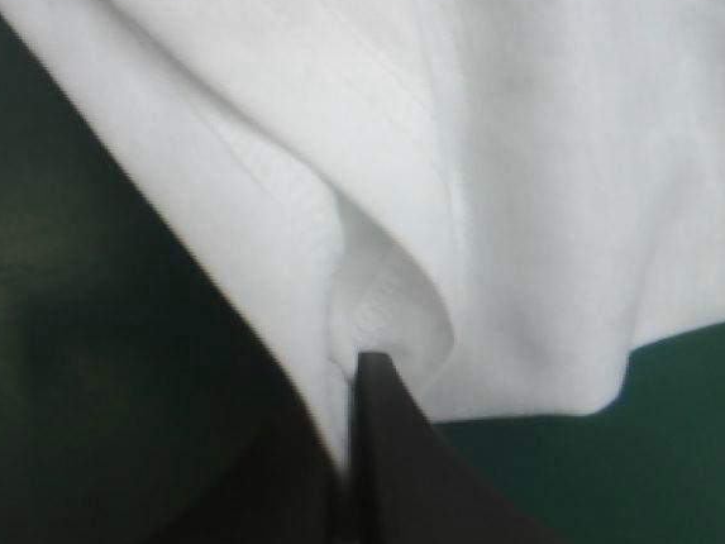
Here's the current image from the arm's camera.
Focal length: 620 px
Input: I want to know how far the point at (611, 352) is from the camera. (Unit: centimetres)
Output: about 13.2 centimetres
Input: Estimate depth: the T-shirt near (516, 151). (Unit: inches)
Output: about 4.8 inches
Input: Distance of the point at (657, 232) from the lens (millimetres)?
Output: about 133 millimetres
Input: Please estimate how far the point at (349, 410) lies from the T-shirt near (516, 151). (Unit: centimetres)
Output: about 5.9 centimetres
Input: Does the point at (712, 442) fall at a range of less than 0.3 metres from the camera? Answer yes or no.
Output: yes
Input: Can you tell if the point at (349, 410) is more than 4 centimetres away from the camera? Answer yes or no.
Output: yes
